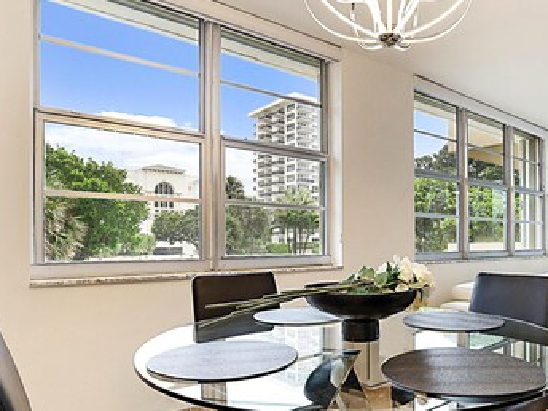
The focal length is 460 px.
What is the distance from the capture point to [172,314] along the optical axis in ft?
8.63

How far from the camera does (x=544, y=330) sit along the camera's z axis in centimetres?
157

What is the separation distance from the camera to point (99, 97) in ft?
8.67

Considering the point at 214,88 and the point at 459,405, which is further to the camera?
the point at 214,88

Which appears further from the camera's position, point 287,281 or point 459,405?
point 287,281

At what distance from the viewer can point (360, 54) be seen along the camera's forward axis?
345 centimetres

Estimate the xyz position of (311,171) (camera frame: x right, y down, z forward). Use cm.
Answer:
(29, -24, 333)

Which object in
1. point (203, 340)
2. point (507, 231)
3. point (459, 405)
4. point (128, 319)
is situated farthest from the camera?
point (507, 231)

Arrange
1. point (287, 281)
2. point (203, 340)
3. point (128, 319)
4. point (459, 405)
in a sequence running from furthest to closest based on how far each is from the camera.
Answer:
point (287, 281), point (128, 319), point (203, 340), point (459, 405)

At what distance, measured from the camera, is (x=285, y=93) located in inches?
129

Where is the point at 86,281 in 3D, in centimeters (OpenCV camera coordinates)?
(-88, 38, 242)

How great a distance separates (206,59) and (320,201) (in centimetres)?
117

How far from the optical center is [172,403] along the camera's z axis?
2.61m

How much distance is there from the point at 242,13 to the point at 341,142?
101 centimetres

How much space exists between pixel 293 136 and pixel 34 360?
77.3 inches

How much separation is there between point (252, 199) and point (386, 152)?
119cm

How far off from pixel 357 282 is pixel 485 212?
357 cm

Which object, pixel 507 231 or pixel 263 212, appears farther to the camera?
pixel 507 231

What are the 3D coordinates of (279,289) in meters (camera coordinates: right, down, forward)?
(0.05, 0.54, 2.97)

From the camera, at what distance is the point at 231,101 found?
3.03m

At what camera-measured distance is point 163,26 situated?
290 centimetres

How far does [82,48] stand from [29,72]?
325mm

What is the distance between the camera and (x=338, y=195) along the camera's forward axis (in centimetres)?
330
